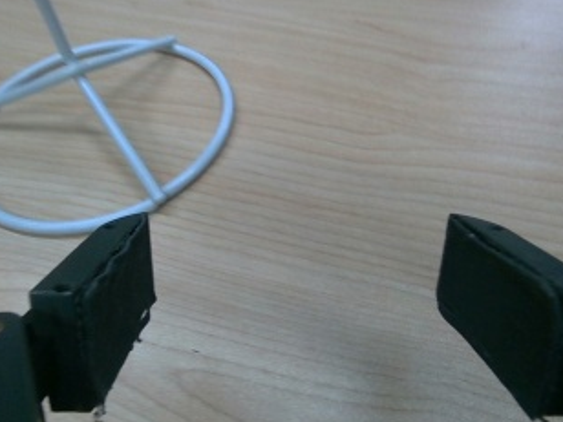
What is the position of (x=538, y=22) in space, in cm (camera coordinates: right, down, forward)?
(14.7, -10.8, 23.5)

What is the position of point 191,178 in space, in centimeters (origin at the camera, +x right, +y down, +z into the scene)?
(-3.9, -1.4, 16.7)

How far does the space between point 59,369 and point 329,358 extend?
3.33 inches

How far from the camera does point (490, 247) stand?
0.264ft

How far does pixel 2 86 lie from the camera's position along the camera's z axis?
0.680 feet

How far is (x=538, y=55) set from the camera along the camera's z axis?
0.708ft

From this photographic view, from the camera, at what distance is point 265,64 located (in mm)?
217

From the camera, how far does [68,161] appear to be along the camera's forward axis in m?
0.18

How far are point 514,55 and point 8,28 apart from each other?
307 mm

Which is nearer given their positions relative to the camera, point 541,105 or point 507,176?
point 507,176

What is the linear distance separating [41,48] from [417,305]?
9.96 inches

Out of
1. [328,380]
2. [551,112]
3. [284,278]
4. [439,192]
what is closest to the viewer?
[328,380]

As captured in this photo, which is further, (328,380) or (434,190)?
(434,190)

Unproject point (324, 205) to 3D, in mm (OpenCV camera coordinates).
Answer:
(17, -2, 161)

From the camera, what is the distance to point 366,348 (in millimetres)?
128

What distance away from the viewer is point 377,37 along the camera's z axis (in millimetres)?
229

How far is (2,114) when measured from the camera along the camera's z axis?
0.652 ft

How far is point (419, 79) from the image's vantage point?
206 mm

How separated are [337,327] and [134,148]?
120 mm

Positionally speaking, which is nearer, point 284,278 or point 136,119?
point 284,278

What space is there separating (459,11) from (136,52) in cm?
19.2

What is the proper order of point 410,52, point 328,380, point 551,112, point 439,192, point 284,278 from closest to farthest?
point 328,380 → point 284,278 → point 439,192 → point 551,112 → point 410,52

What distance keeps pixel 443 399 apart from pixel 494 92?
150 mm
